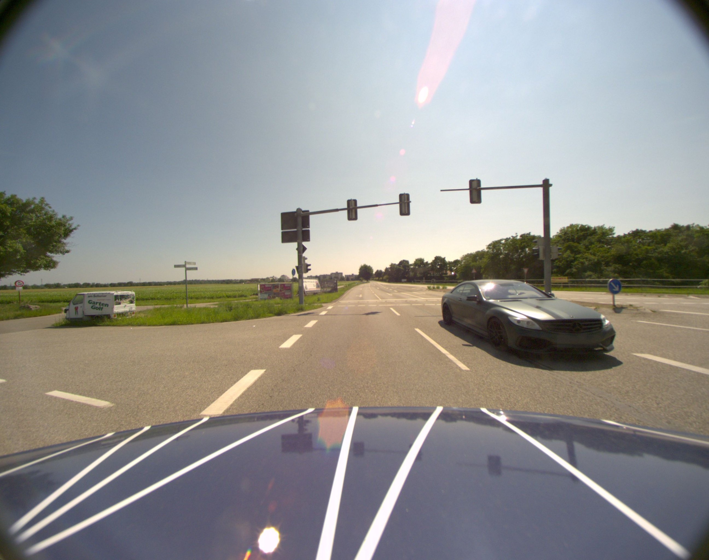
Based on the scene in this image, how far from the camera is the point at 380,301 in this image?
1894 centimetres

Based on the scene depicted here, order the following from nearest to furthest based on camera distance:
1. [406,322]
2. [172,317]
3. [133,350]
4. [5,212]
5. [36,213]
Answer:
[133,350] < [406,322] < [172,317] < [5,212] < [36,213]

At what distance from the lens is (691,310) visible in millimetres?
9975

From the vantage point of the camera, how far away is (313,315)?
496 inches

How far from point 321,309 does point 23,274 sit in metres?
32.5

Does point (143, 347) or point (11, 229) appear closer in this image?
point (143, 347)

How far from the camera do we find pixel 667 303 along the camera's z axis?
12441mm

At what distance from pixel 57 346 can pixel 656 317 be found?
771 inches

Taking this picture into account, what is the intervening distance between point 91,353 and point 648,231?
89.4 meters

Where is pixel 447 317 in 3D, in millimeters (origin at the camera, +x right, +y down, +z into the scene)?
(2935, 1122, 7950)

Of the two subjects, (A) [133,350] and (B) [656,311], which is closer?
(A) [133,350]

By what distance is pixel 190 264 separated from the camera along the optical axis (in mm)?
17141

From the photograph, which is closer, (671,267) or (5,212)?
(5,212)

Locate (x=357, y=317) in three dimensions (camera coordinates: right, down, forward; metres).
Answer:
(0.07, 1.56, 11.31)

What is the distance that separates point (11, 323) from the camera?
1470 cm

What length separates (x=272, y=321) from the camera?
1117 centimetres

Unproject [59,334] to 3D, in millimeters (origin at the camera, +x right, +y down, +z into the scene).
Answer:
(-11728, 2026, 9839)

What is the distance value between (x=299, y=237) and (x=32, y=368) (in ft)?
40.2

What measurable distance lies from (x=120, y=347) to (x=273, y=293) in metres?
17.3

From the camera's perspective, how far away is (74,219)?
27.4m

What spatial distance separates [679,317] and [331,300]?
61.2ft

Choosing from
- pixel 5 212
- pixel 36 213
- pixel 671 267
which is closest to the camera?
pixel 5 212

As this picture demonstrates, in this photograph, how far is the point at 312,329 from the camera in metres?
8.85
